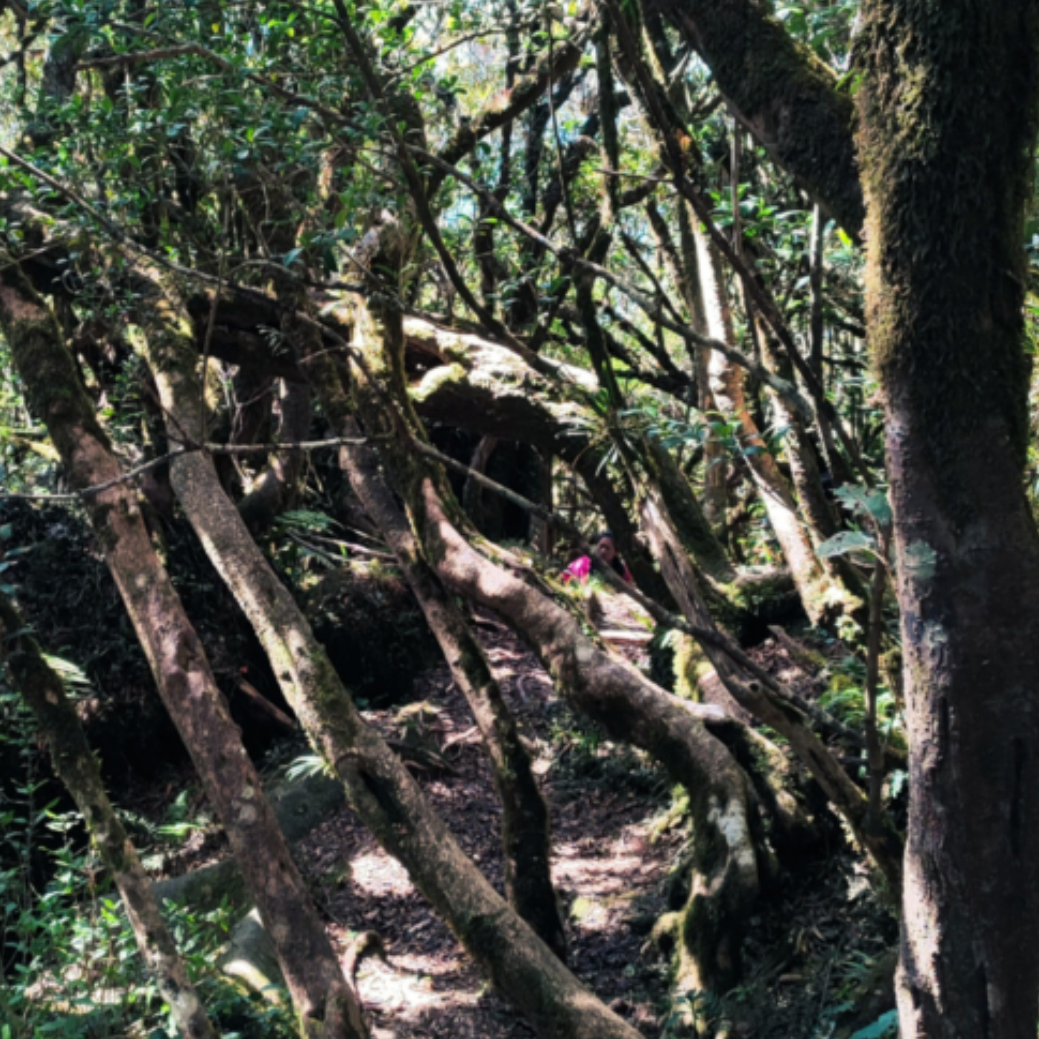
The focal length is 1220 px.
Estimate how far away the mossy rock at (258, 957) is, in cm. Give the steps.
Edge pixels: (251, 908), (279, 1006)
Real size ~ 41.0 cm
Size in pixels = sqrt((279 - 251)**2 + (1006 - 908)**2) = 102 px
Depth = focal length * real size / size in pixels = 1220 * 41.0 / 102 = 490.4 cm
